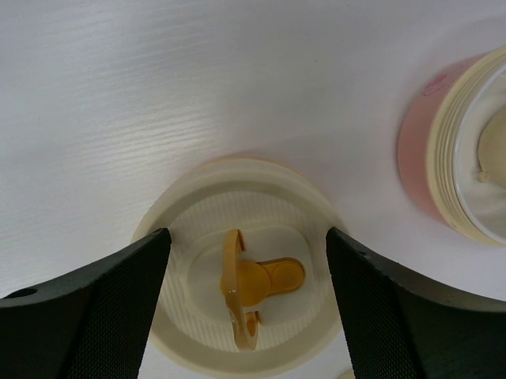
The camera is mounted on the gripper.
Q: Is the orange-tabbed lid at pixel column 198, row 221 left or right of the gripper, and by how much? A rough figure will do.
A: Left: 1 inch.
